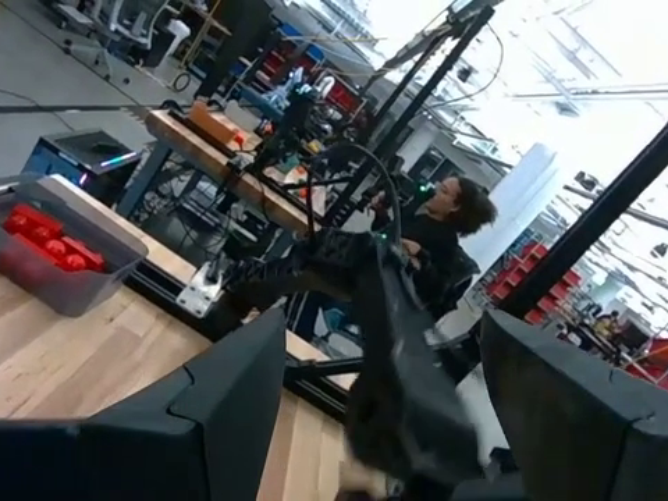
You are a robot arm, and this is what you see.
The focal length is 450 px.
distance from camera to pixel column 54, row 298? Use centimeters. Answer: It's roughly 57.7 centimeters from the lens.
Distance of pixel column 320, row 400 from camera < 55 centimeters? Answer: no
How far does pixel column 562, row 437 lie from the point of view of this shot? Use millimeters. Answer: The camera is 72 millimeters from pixel column 562, row 437.
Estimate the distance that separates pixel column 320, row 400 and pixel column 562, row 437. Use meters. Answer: I'd say 0.744 meters.
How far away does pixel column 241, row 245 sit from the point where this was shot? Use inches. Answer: Estimated at 112.9 inches.
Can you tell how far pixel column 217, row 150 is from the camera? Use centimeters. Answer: Pixel column 217, row 150 sits about 175.9 centimeters away.
